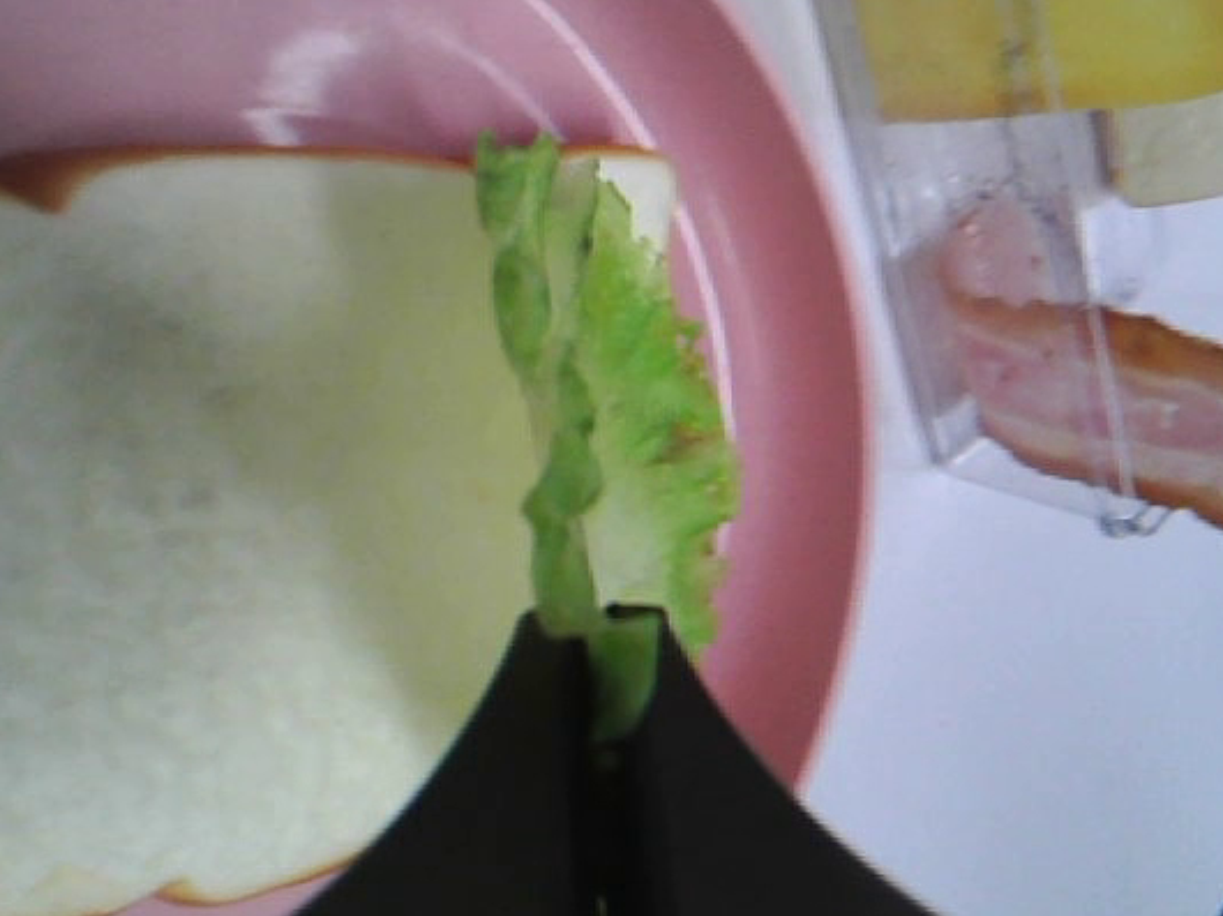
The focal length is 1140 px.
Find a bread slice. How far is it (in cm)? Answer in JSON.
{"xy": [190, 451], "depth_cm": 14.1}
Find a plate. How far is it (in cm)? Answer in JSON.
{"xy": [21, 14], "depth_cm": 14.3}
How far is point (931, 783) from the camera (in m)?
0.30
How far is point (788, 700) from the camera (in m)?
0.22
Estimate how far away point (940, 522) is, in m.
0.30
